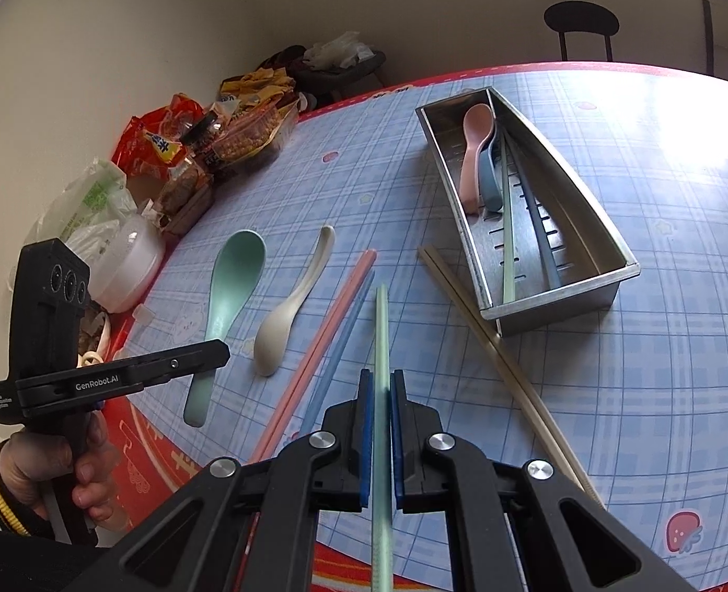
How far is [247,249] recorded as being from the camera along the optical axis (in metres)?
0.226

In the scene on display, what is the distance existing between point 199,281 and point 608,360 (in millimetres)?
459

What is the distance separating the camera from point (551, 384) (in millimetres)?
158

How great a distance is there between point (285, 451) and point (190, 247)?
1.715 feet

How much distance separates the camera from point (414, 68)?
1.020 meters

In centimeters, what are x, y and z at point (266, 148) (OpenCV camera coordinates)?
(-17.1, -25.4, 49.8)

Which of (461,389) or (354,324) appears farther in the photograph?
(354,324)

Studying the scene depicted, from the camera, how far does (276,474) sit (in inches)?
2.62

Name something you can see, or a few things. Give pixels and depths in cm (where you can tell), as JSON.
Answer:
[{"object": "green chopstick", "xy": [382, 325]}, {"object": "metal tray", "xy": [565, 304]}, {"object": "white lidded container", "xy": [126, 262], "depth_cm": 45.5}, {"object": "cream spoon", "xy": [293, 309], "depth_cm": 27.2}, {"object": "black stool", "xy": [580, 26]}, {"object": "blue chopstick", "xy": [348, 325], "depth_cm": 24.9}]

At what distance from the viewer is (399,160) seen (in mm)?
348

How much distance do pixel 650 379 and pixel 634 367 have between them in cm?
1.4

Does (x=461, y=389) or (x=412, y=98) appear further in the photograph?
(x=412, y=98)

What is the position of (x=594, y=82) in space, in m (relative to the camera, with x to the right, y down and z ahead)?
(0.315, -0.298, 0.284)

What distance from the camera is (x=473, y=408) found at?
17.3cm

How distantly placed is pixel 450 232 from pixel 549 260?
87 millimetres

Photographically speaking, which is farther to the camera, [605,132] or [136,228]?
[136,228]

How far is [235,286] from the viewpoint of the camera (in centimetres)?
22.4

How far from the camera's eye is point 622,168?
20.4 cm
